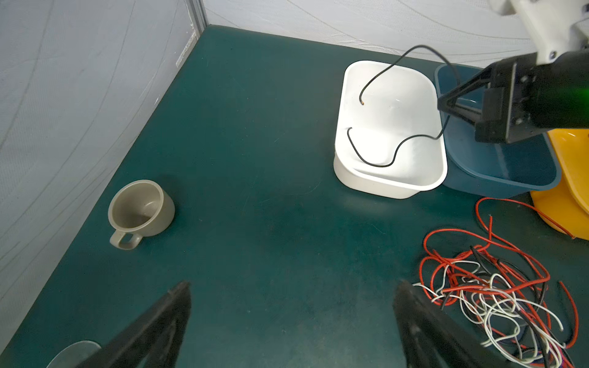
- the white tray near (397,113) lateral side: Right.
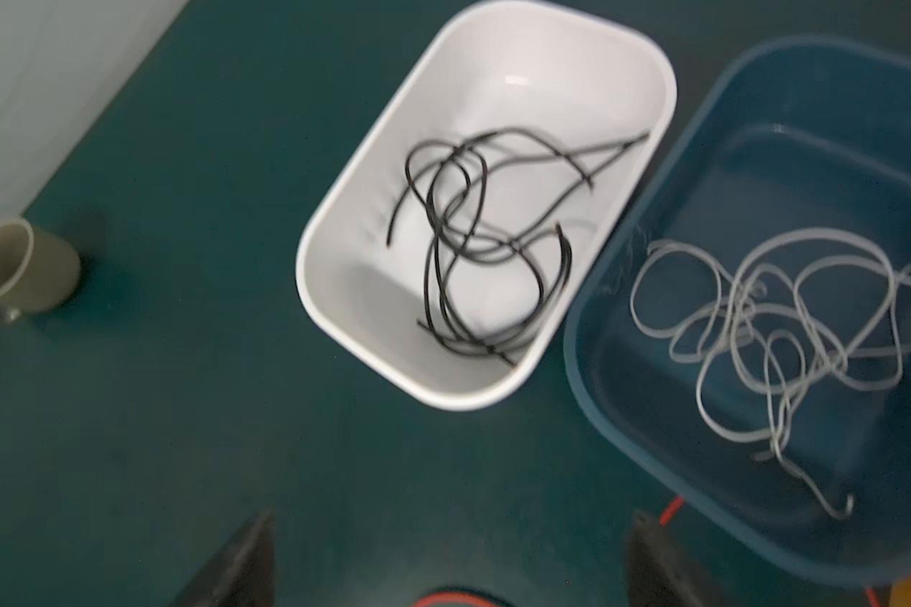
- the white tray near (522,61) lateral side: Right.
